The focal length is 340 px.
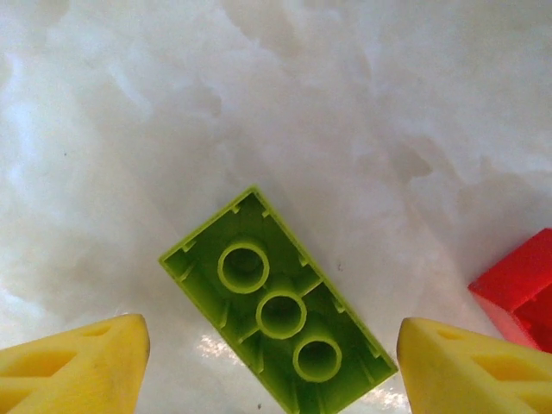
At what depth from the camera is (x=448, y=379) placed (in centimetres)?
6.9

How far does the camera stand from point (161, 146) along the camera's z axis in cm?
10.6

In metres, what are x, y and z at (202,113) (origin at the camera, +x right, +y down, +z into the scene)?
(-0.021, -0.030, 0.105)

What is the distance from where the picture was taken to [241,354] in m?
0.094

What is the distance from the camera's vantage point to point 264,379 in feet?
0.315

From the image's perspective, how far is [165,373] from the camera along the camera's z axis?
0.113 m

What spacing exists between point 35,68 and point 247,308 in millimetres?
98

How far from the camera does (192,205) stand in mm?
108

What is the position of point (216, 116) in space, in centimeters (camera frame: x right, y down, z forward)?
(-1.7, -2.9, 10.5)

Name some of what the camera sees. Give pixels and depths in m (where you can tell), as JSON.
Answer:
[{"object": "red brick", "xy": [521, 289], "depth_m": 0.093}, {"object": "table", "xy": [276, 86], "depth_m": 0.104}, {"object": "lime green brick", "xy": [278, 303]}]

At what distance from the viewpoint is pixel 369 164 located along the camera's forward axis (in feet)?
0.353

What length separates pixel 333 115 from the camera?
0.347 feet

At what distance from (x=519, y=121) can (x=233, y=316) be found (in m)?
0.109

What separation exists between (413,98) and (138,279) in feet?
0.344

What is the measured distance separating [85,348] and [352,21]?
112mm
